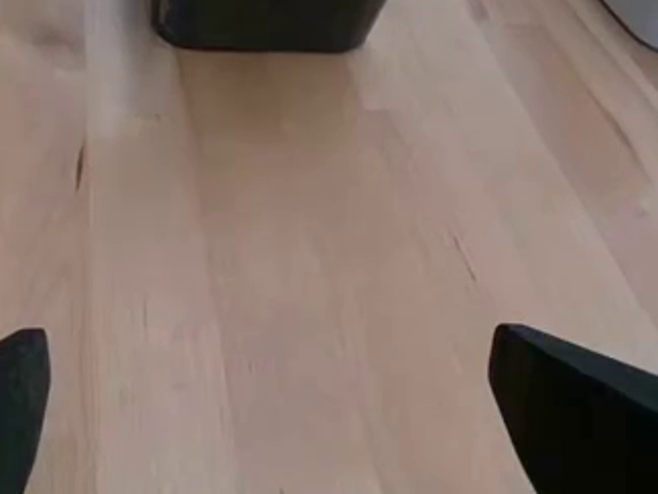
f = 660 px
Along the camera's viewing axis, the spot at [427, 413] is 10 inches out.
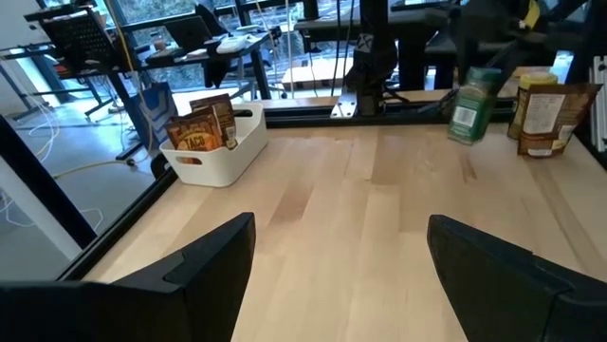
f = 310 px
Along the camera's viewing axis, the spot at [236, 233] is 3 inches out.
